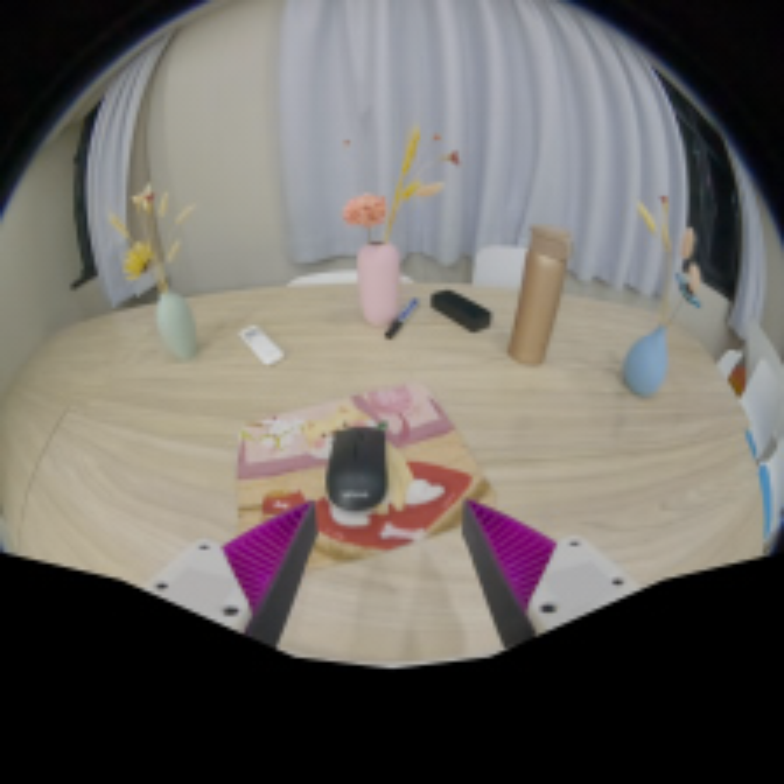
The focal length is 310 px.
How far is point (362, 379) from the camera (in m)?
0.433
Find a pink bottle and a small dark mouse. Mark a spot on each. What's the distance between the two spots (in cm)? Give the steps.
Pink bottle: at (376, 264), depth ≈ 45.7 cm
Small dark mouse: at (358, 460), depth ≈ 28.5 cm
Gap in the image plane ≈ 26.7 cm
Depth gap = 45.7 - 28.5 = 17.2 cm
Total distance = √(gap in the image plane² + depth gap²) = √(26.7² + 17.2²) = 31.8 cm
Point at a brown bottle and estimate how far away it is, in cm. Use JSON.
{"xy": [547, 253], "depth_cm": 33.9}
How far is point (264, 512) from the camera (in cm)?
27.4
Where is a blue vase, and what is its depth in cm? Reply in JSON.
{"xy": [645, 362], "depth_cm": 35.1}
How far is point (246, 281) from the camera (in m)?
1.130
